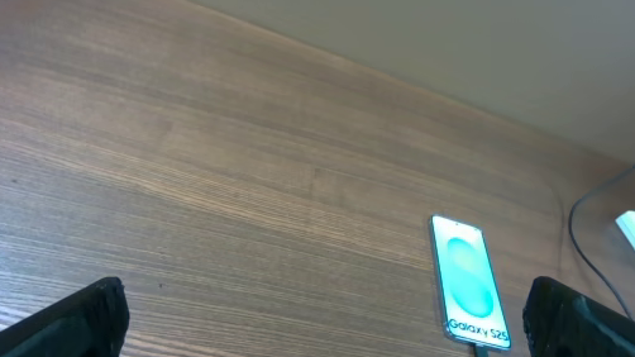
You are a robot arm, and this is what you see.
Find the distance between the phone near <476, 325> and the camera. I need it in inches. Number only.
15.3

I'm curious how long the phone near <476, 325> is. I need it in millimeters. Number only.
142

